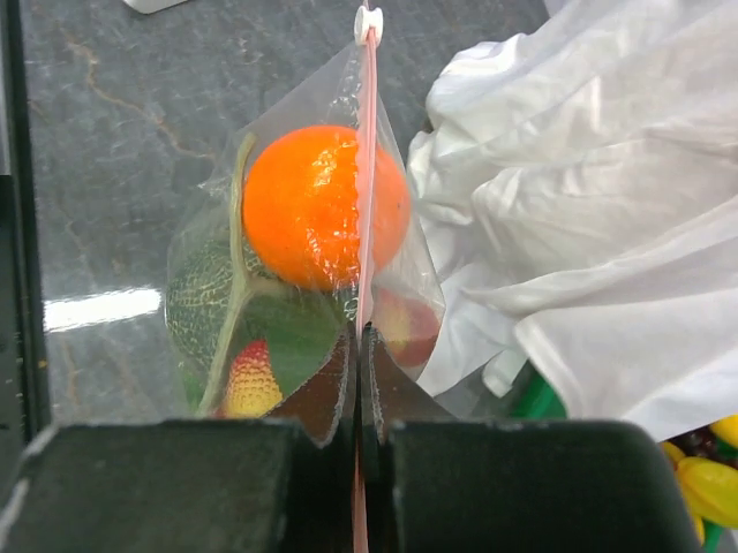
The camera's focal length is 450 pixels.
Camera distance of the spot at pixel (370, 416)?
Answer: Looks like 3.2 inches.
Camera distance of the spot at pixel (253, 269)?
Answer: Looks like 7.7 inches.
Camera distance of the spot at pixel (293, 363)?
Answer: Looks like 6.8 inches.
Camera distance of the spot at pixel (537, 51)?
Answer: Looks like 18.9 inches.
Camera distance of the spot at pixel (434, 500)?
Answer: Looks like 1.2 inches.
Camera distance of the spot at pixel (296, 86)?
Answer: Looks like 21.4 inches.
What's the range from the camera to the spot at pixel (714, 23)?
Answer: 8.8 inches.
